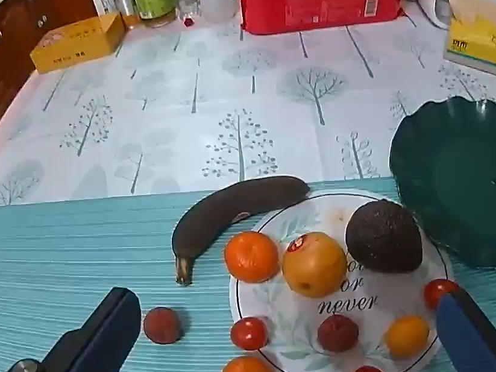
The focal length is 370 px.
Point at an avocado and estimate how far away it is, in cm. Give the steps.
Location: (381, 231)
Edge pixels: (384, 199), (384, 272)
Apparent span = 272 − 199 = 73 px
True span ≈ 6.0 cm
Distance from the camera = focal length × true span / apparent span = 370 × 6.0 / 73 = 30.4 cm
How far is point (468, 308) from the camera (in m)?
0.09
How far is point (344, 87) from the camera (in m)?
0.48
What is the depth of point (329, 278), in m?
0.28
